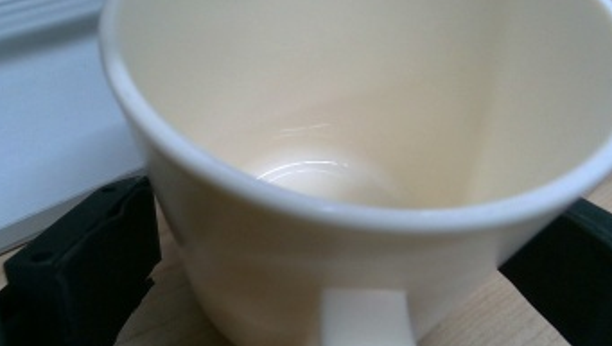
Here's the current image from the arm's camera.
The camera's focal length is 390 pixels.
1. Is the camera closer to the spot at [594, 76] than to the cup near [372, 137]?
yes
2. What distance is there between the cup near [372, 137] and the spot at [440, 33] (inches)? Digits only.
1.6
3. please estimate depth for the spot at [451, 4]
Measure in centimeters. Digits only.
9.2
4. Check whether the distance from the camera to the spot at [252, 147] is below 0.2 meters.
yes
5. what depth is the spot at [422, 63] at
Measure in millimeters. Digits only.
103
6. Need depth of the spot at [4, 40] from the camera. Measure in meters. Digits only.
0.162
